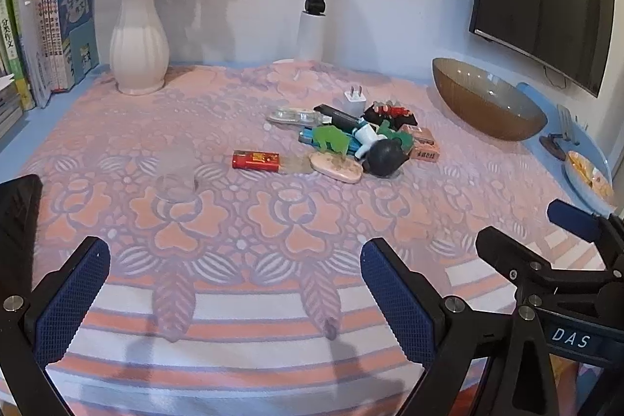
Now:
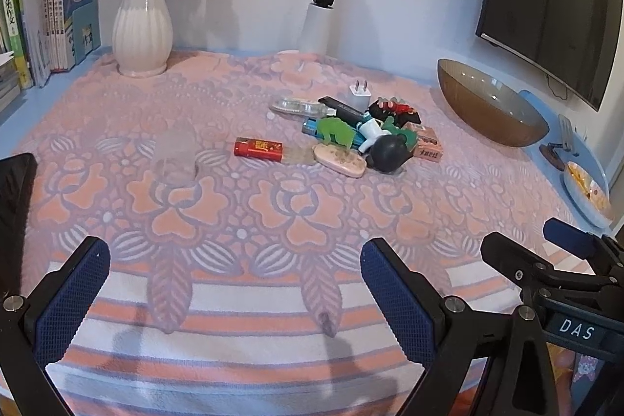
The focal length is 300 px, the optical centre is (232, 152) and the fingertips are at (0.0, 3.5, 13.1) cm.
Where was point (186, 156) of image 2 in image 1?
[185, 171]
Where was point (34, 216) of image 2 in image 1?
[42, 235]
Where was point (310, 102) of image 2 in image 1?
[306, 111]
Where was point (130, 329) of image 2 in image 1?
[138, 339]
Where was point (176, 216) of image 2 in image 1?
[177, 230]
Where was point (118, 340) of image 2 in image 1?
[127, 350]
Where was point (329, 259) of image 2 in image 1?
[327, 265]
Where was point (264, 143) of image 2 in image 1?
[261, 154]
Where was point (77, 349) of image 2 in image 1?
[89, 359]
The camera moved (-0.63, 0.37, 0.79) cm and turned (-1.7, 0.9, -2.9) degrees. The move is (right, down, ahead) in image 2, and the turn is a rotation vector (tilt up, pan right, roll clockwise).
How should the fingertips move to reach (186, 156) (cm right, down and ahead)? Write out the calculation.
Same point in image 1: (185, 171)
Lens distortion: small
With the camera's turn undone = (185, 171) rotated by (1.7, -0.9, 2.9) degrees = (180, 160)
Parallax in x = 180 - 186 = -6 px, too small to triangulate
Estimated depth ~ 27.1 cm
Right of the camera = (x - centre x) * depth / focal length = (186 - 232) * 27.1 / 300 = -4.2 cm
Down from the camera = (y - centre y) * depth / focal length = (156 - 152) * 27.1 / 300 = 0.4 cm
From the fingertips = (right, down, depth) - fingertips = (-4.2, 0.4, 27.1) - (0.0, 3.5, 13.1) = (-4.2, -3.1, 14.0) cm
Between the fingers? no
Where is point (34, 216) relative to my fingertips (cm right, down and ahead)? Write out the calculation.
Same point in image 1: (42, 235)
Lens distortion: too large to triangulate
Estimated depth ~ 19.1 cm
Right of the camera ~ -15.3 cm
Down from the camera ~ 4.9 cm
From the fingertips = (right, down, depth) - fingertips = (-15.3, 4.9, 19.1) - (0.0, 3.5, 13.1) = (-15.3, 1.4, 6.0) cm
Between the fingers? no
